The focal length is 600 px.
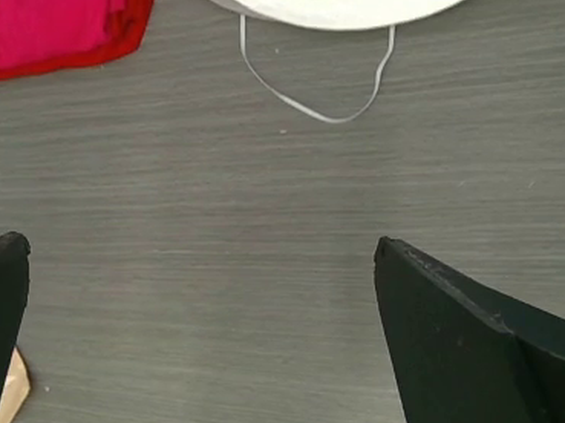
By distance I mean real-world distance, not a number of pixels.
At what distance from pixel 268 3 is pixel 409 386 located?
1.205 feet

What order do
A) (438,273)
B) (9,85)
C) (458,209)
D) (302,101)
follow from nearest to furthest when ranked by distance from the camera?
1. (438,273)
2. (458,209)
3. (302,101)
4. (9,85)

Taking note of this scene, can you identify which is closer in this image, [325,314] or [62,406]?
[325,314]

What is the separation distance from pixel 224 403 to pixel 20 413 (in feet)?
0.562

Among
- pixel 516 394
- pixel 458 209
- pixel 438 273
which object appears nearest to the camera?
pixel 516 394

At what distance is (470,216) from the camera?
0.387 metres

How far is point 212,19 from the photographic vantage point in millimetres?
467

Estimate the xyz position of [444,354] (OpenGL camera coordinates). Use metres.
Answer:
(0.028, -0.025, -0.111)

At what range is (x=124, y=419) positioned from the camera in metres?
0.427

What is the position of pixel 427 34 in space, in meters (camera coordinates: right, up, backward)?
(0.098, 0.121, -0.416)

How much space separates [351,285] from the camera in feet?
1.310

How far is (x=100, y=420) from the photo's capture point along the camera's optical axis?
432 mm

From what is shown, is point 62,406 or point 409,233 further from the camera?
point 62,406

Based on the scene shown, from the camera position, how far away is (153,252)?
17.50 inches

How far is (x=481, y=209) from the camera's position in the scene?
0.386 meters

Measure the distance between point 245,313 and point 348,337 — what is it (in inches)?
2.79

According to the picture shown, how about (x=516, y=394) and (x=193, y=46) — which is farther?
(x=193, y=46)

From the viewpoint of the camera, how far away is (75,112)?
0.490m

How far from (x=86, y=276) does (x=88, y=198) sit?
63 mm

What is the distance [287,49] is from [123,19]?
0.139 metres

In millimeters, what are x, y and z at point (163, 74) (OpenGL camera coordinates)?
(-96, 110, -471)

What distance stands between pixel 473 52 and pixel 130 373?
1.064 feet

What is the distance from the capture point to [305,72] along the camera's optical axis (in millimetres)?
436
